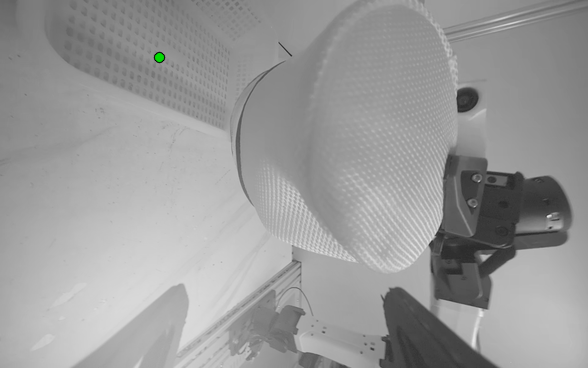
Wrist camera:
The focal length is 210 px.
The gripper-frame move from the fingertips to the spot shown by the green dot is 21 cm left, 10 cm up and 33 cm forward.
